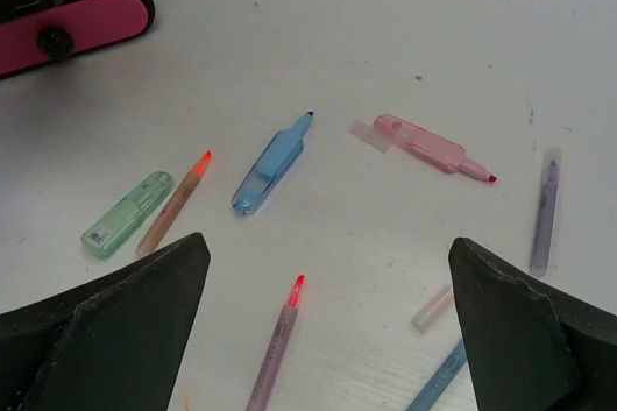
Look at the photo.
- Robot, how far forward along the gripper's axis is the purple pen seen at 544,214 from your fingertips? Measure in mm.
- 140 mm.
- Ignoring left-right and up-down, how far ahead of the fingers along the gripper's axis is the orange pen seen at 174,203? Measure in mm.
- 151 mm.
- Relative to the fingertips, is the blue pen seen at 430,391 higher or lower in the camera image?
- Lower.
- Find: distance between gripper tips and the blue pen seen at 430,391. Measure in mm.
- 198 mm.
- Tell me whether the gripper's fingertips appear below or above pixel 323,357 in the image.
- Above.
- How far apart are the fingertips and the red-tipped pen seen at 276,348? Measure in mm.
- 192 mm.
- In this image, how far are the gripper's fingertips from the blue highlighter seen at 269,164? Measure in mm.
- 246 mm.
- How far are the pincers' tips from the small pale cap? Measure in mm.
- 205 mm.
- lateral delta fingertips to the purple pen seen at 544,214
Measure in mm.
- Right: 165 mm.
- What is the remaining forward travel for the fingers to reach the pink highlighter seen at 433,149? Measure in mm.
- 198 mm.
